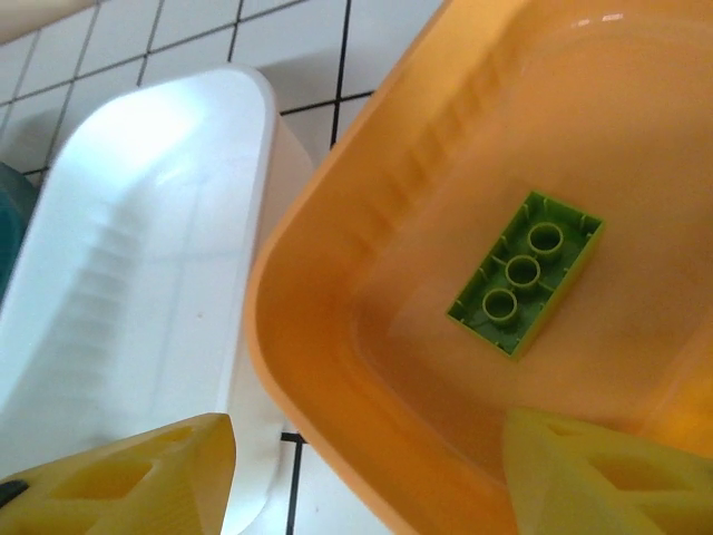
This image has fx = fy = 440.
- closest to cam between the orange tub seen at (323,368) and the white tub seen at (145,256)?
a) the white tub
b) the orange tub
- b
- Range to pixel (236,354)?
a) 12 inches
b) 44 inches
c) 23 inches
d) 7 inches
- d
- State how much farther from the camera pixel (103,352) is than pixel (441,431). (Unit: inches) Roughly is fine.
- 4 inches
